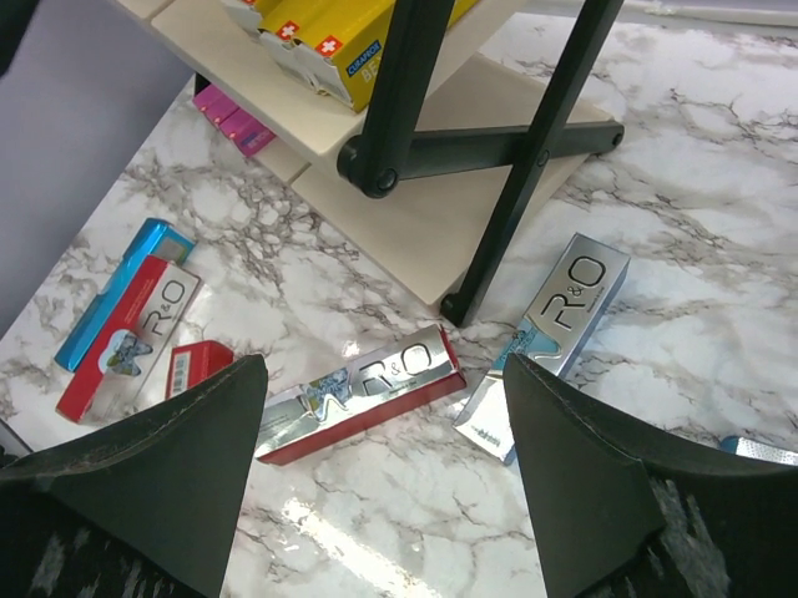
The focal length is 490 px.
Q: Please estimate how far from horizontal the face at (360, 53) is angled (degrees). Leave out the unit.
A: 89
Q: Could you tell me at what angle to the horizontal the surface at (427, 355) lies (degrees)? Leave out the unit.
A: 2
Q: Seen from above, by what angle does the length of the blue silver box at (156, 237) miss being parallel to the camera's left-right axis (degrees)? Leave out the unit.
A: 58
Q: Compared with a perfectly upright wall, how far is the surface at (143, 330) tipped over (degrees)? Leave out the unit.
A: 4
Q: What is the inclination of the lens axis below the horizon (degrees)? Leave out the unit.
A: 60
